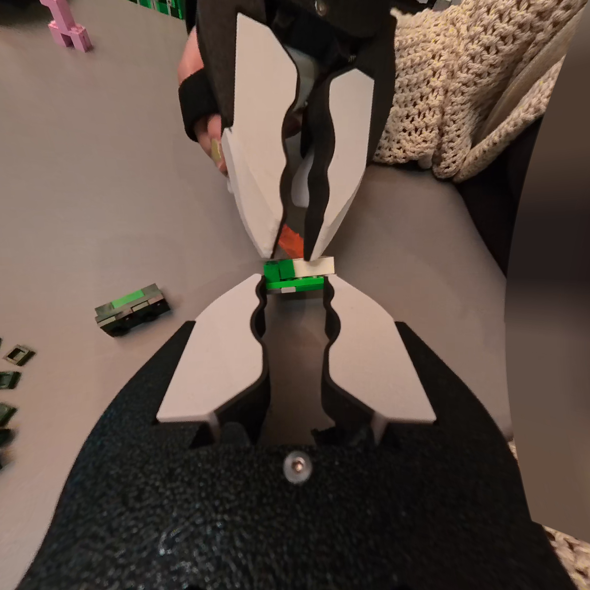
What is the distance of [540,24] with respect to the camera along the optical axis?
179 millimetres

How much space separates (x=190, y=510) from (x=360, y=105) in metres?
0.160

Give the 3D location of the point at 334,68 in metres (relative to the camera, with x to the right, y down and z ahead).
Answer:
(0.020, -0.112, 0.122)

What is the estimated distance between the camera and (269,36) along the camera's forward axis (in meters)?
0.100

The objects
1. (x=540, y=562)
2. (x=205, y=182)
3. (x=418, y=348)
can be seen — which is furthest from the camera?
(x=205, y=182)

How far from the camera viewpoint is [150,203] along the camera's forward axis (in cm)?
18.1

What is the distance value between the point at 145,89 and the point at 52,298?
220 millimetres

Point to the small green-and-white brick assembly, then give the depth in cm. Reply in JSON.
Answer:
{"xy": [295, 277], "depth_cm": 14.0}

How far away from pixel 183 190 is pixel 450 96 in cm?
25.0

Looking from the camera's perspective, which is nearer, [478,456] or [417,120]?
[478,456]

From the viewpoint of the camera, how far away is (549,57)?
0.184 metres

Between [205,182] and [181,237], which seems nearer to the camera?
[181,237]

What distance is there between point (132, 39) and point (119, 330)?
1.098 ft

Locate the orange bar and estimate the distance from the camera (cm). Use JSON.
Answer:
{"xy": [290, 243], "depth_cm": 18.3}

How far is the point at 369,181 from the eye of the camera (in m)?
0.254

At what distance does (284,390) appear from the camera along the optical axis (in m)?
0.145

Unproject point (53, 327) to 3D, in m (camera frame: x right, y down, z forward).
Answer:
(-0.128, 0.017, 0.132)

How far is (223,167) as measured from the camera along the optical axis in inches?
4.99

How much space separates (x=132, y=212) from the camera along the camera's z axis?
0.571ft
